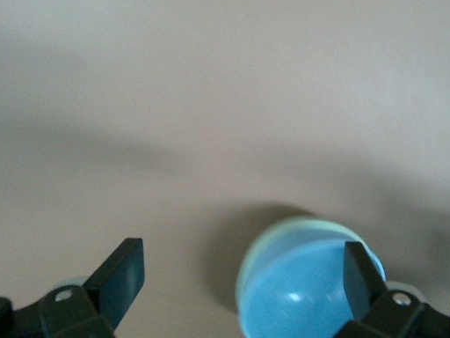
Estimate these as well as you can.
The approach depth from the fingertips to the green bowl at (261, 254) is about 13 centimeters.
